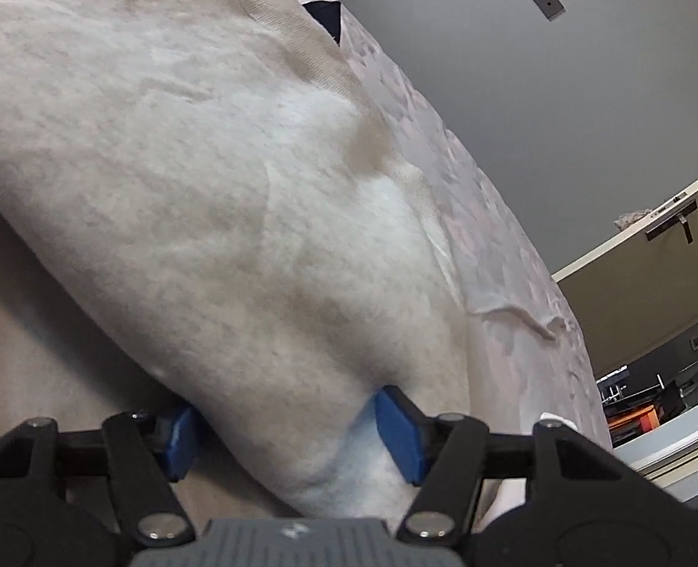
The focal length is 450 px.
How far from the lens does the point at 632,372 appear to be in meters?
3.719

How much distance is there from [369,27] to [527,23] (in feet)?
1.950

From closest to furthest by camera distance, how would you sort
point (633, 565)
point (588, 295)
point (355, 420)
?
1. point (633, 565)
2. point (355, 420)
3. point (588, 295)

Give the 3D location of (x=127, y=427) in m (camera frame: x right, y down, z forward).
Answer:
(-0.044, 0.030, 0.082)

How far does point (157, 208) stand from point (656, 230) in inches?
71.65

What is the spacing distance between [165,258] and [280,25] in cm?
23.6

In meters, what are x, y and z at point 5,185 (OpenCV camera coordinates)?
(-0.084, -0.025, 0.088)

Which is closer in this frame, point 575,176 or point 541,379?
point 541,379

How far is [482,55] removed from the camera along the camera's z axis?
1.478 metres

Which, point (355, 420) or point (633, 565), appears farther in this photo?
point (355, 420)

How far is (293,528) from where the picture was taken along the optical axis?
0.055m

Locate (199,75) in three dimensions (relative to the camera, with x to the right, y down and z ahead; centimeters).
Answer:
(-6.3, -9.1, 17.5)

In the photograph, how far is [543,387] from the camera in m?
0.485

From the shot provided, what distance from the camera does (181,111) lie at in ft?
0.457

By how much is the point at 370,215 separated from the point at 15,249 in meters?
0.133

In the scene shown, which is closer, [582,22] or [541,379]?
[541,379]

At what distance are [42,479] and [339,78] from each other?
301 millimetres

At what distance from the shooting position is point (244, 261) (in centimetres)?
12.5

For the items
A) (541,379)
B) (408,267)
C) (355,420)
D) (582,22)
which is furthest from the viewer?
(582,22)

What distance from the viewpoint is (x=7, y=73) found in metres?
0.089

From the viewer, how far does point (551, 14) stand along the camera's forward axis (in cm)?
134.9

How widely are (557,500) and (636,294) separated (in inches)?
77.67

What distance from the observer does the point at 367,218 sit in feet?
0.600
